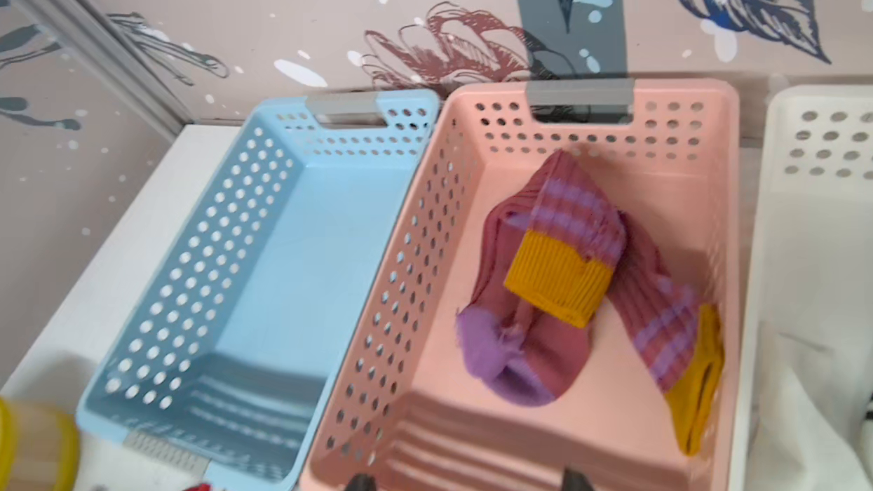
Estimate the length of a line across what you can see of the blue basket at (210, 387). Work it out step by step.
Real size ≈ 29.7 cm
Opposite edges: (178, 465), (326, 96)
Size in pixels = √((326 − 178)² + (465 − 96)²) = 398 px
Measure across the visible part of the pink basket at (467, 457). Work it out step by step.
Real size ≈ 21.8 cm
Opposite edges: (347, 353), (736, 360)
Size in pixels = √((736 − 347)² + (360 − 353)²) = 389 px
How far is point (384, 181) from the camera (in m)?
0.478
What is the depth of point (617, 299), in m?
0.334
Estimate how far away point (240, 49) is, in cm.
55.5
